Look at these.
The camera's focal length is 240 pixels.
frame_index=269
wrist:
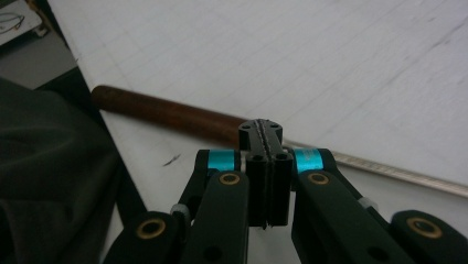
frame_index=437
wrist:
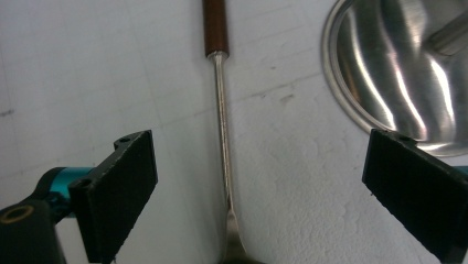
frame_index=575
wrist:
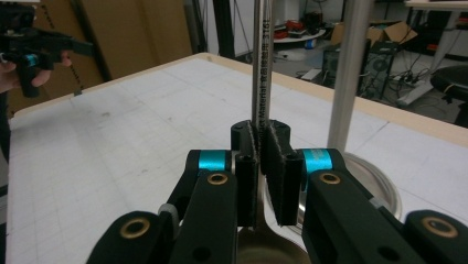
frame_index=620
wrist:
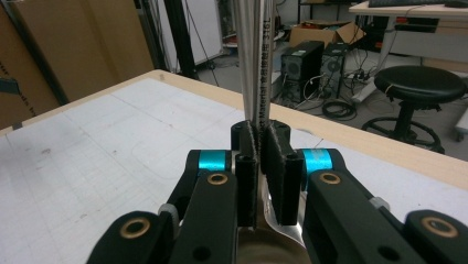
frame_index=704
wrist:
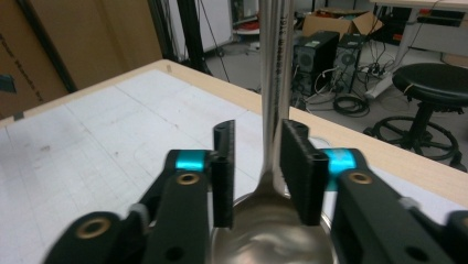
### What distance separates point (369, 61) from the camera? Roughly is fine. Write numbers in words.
two hundred twenty centimetres

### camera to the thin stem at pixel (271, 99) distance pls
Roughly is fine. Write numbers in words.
fourteen centimetres

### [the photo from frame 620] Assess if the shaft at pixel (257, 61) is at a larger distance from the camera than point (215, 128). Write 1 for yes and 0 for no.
0

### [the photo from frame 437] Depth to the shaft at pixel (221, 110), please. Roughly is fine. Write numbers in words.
sixteen centimetres

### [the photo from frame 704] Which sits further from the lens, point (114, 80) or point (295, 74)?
point (295, 74)

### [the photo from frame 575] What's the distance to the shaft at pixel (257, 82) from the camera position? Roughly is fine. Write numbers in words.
ten centimetres

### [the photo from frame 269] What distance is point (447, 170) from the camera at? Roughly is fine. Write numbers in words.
ten centimetres

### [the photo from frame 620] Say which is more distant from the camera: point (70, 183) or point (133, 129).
point (133, 129)

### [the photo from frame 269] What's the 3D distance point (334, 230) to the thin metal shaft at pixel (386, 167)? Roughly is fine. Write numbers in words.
eight centimetres

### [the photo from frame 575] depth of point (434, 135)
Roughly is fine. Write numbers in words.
thirty-four centimetres

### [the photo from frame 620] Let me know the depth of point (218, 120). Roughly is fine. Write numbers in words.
fifty centimetres

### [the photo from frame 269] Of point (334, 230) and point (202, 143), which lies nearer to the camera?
point (334, 230)

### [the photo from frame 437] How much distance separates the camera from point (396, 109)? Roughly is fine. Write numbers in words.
sixteen centimetres

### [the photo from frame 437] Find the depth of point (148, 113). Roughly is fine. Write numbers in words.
seventeen centimetres

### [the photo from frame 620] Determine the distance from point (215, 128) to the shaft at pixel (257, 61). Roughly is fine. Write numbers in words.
thirty-nine centimetres

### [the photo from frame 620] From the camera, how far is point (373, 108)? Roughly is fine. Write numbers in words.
one hundred sixty-six centimetres

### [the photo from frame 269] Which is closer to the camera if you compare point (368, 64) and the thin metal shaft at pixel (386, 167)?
the thin metal shaft at pixel (386, 167)

